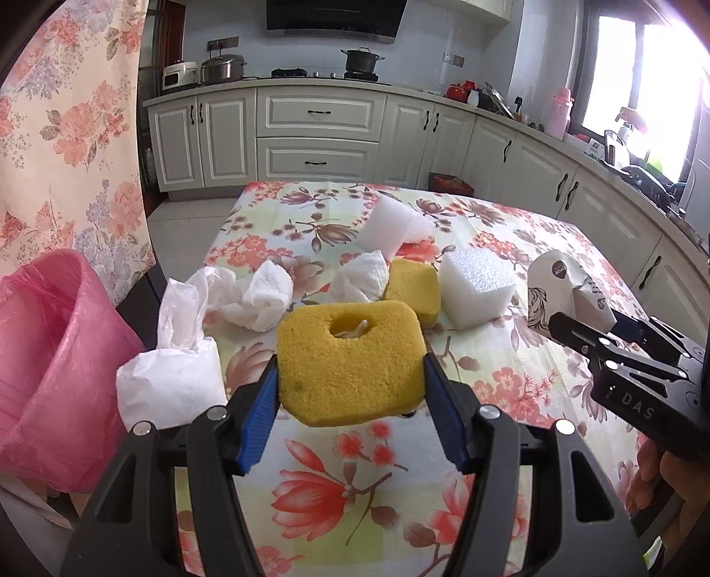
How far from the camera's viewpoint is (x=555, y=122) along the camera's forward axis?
43.30 inches

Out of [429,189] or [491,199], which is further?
[429,189]

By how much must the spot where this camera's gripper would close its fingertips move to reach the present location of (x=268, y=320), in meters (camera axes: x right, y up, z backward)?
(-0.067, 0.013, -0.079)

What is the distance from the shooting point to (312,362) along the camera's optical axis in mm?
110

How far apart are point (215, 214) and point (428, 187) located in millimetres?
1349

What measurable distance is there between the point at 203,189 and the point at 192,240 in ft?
1.638

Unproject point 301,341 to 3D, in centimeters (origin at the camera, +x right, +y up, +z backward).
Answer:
(-2.3, -2.1, -11.5)

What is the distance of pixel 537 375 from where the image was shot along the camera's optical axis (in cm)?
21.8

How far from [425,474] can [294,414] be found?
121 millimetres

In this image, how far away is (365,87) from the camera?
1.199m

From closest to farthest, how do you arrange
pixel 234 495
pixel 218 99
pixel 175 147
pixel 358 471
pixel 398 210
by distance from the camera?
1. pixel 234 495
2. pixel 358 471
3. pixel 398 210
4. pixel 218 99
5. pixel 175 147

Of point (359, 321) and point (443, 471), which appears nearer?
point (359, 321)

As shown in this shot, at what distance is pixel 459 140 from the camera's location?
1.450 metres

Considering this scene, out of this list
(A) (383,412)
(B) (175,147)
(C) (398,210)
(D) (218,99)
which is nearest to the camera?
(A) (383,412)

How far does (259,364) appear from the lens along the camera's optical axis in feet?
0.672

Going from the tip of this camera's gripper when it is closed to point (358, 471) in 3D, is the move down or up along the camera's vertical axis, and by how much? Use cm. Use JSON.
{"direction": "down", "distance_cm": 8.5}

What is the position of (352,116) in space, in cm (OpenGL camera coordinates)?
(-0.7, 100.6, -133.8)

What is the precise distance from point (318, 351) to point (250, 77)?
6.480 ft

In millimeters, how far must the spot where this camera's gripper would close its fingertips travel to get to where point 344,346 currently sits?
19

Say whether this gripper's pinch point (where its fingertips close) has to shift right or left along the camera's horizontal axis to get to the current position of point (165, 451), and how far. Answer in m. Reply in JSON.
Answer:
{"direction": "left", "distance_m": 0.056}

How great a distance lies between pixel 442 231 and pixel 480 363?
0.222 m

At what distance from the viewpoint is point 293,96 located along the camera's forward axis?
121.6 cm

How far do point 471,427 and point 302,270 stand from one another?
0.245 metres

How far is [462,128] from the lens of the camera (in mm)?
1397

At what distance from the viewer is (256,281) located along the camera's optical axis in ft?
0.649

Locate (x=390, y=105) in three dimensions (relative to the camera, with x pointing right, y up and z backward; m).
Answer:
(0.212, 1.069, -1.299)

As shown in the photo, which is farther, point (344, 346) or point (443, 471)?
point (443, 471)
